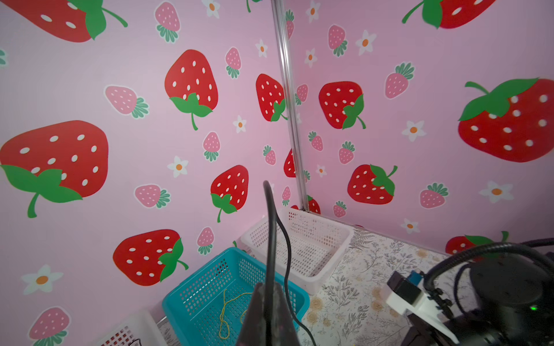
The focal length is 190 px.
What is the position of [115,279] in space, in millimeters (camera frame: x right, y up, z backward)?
(-433, -258, -545)

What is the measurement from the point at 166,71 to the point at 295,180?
0.70 m

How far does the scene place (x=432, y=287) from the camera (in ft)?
0.92

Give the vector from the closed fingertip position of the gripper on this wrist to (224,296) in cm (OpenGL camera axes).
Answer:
(-14.8, -30.3, -54.6)

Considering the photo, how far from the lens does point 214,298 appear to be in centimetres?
64.1

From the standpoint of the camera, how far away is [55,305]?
0.47 metres

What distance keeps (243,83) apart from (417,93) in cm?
57.1

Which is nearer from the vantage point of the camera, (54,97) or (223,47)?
(54,97)

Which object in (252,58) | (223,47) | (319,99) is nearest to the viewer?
(223,47)

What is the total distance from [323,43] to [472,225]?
739 millimetres

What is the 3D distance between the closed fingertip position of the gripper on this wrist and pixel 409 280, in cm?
30.2

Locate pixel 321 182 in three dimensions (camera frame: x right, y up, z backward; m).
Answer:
(0.255, -0.007, -0.954)

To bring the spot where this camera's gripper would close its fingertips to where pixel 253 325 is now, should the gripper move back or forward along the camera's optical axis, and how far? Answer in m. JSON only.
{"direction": "back", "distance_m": 0.028}

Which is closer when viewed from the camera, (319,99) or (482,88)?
(482,88)

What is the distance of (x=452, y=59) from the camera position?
494 mm

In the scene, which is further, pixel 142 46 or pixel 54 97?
pixel 142 46

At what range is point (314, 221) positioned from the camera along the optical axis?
0.77 meters

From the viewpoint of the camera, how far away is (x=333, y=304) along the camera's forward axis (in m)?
0.55

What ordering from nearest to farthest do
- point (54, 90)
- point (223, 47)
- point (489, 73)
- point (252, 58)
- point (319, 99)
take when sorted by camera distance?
point (54, 90) < point (489, 73) < point (223, 47) < point (252, 58) < point (319, 99)

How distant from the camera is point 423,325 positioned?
0.977ft

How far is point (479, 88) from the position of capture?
1.579 ft

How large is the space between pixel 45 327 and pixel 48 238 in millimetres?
203

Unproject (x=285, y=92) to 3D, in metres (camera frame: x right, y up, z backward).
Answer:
(0.075, 0.378, -0.877)

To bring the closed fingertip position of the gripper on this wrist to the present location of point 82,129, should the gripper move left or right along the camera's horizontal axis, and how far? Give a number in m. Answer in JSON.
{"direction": "left", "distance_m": 0.447}

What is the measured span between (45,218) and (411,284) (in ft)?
2.43

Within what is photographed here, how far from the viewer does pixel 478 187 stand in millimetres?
549

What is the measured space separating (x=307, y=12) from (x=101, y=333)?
1157 mm
